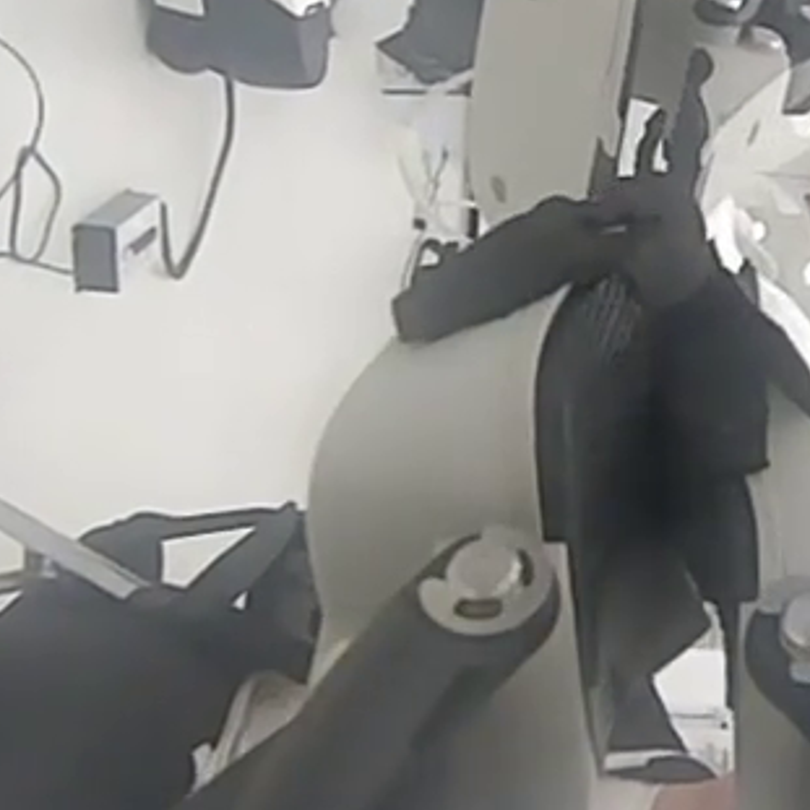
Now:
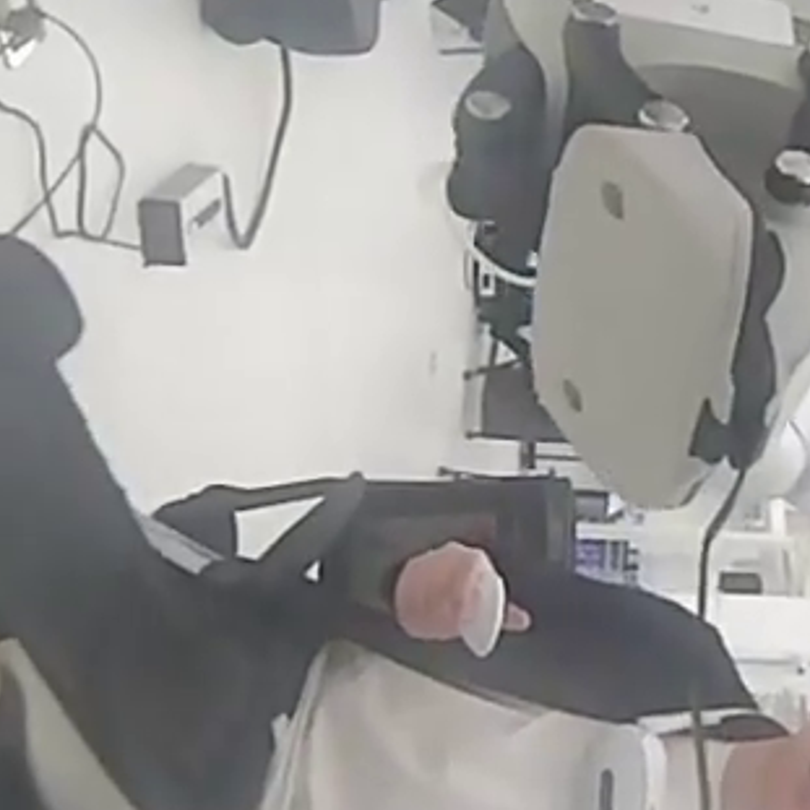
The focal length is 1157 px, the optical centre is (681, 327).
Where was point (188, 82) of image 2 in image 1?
[131, 108]
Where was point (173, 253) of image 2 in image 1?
[105, 279]
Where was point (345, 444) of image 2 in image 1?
[269, 474]
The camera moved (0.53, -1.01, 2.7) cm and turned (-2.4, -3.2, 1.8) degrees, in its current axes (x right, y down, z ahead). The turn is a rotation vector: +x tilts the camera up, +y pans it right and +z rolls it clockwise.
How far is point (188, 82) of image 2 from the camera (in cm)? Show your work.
Match in image 1: (131, 108)
Lens distortion: small
Without the rotation = (131, 108) rotated by (2.4, 3.2, -1.8) degrees = (197, 80)
Disparity in x = 197 - 188 = 9 px, too small to triangulate
Depth by eye ≈ 229.9 cm
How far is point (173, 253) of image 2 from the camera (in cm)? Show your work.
Match in image 1: (105, 279)
Lens distortion: small
Without the rotation = (105, 279) rotated by (2.4, 3.2, -1.8) degrees = (180, 249)
Disparity in x = 180 - 173 = 7 px, too small to triangulate
Depth by eye ≈ 224.6 cm
